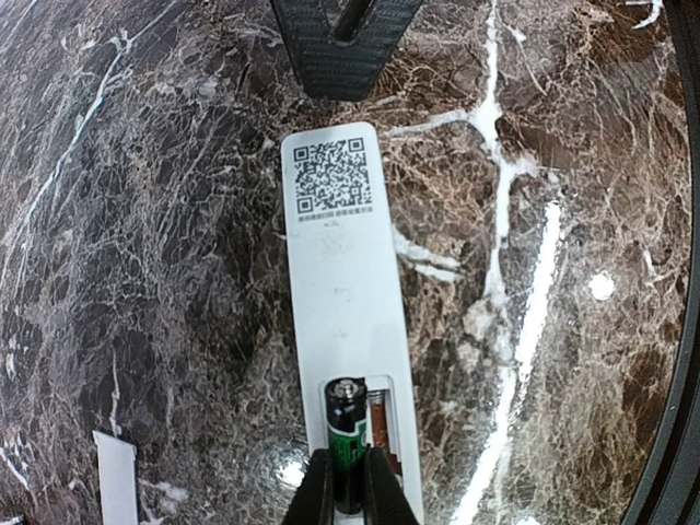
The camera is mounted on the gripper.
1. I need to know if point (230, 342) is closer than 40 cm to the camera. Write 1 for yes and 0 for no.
1
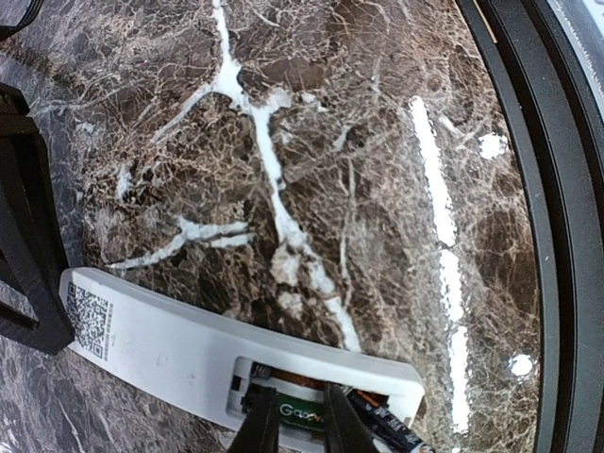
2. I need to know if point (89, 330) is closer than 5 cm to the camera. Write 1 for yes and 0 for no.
0
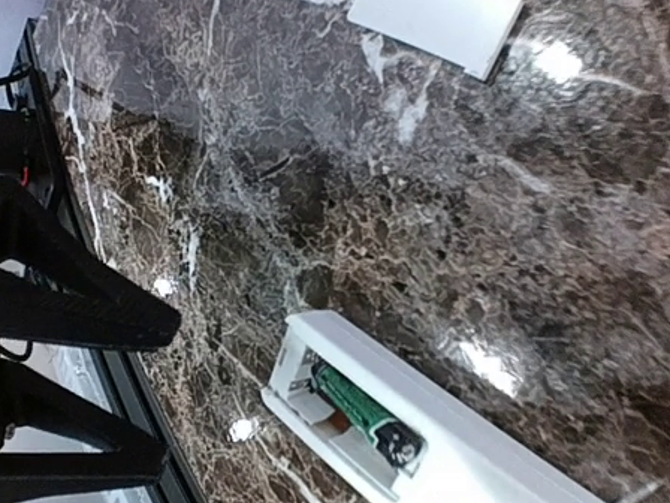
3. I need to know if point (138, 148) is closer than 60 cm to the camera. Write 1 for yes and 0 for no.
1
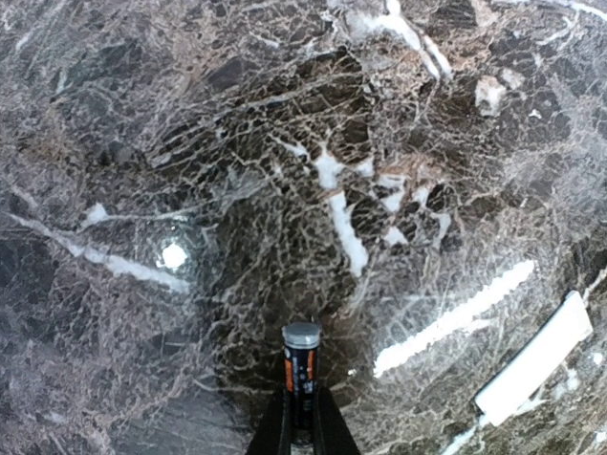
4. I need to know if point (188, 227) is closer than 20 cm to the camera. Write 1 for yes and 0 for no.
1
